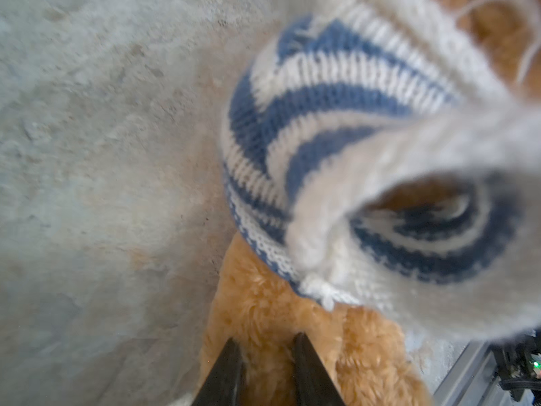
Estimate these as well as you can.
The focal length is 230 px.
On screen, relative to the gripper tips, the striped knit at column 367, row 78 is higher.
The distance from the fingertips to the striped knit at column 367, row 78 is 94 mm.
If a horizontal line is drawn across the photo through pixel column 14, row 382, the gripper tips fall above it.
